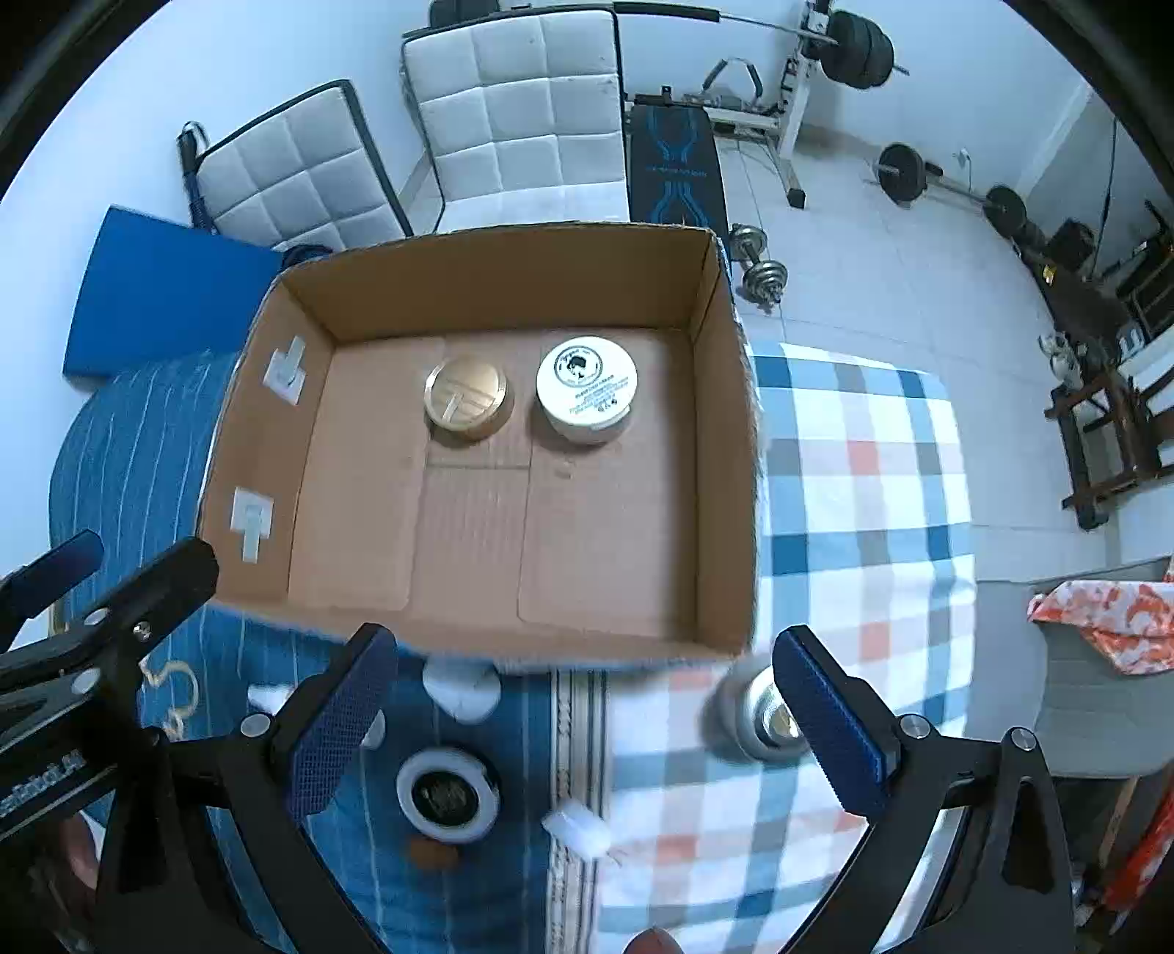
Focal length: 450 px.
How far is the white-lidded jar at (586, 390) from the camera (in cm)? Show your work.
Real size ≈ 6.8 cm
Edges: (537, 374), (632, 405)
Size in the image = √((632 − 537)² + (405 − 374)²) = 100 px
Distance from the camera = focal length × real size ÷ size in the image = 450 × 6.8 ÷ 100 = 30.6 cm
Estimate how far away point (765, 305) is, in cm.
118.7
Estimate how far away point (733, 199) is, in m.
1.31
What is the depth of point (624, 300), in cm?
31.6
